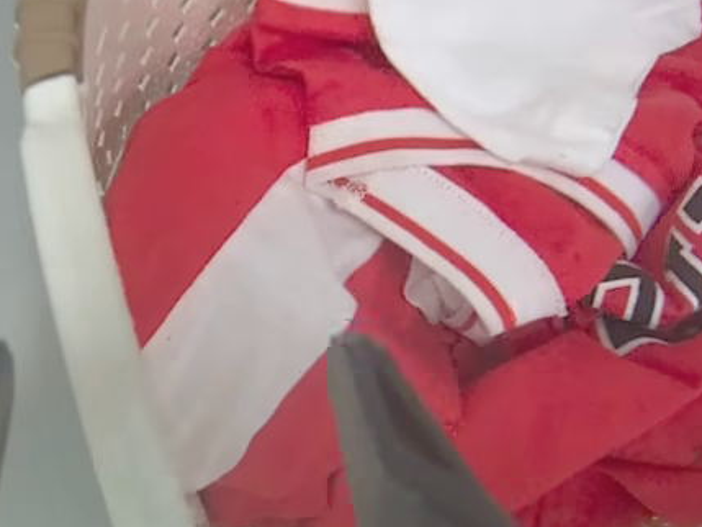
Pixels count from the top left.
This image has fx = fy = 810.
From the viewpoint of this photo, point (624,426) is 0.258 m away.
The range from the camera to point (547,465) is 0.262 m.
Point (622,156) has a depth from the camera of 0.276 m.
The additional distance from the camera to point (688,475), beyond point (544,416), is 0.043 m.
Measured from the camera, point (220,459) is 0.233 m away.
